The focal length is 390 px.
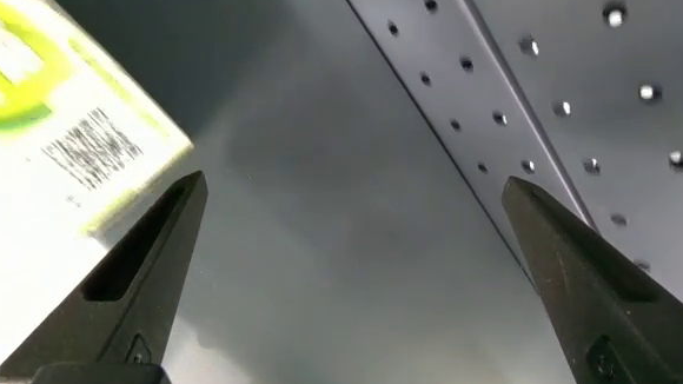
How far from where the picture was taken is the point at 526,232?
11.1 cm

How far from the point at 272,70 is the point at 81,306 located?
0.410ft

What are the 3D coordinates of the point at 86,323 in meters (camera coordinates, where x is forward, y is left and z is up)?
(0.068, 0.047, -0.024)

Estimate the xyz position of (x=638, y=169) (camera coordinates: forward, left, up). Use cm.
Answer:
(13.4, -10.2, 0.8)

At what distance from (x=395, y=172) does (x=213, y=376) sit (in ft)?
0.414

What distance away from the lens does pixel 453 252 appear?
0.203 metres

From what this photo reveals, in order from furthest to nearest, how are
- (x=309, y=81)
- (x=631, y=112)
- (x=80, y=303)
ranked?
(x=309, y=81) → (x=631, y=112) → (x=80, y=303)

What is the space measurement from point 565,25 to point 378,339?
152 mm

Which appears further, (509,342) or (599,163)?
(509,342)

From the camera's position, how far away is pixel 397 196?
0.191 m

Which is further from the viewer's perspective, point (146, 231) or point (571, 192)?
point (571, 192)

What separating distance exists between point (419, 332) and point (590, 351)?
0.121 metres

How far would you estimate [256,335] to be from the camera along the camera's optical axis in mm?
175

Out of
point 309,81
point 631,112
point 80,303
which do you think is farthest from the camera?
point 309,81

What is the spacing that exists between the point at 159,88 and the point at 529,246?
147mm

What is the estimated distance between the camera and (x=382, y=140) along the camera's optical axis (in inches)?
7.37

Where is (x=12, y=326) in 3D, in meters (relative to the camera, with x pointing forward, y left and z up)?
(0.134, 0.119, -0.049)

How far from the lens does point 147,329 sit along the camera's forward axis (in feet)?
0.266

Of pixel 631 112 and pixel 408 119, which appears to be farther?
pixel 408 119

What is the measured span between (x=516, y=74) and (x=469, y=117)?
33 millimetres

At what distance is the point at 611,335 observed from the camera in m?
0.077

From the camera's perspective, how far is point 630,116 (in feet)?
0.408

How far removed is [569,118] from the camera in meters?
0.140
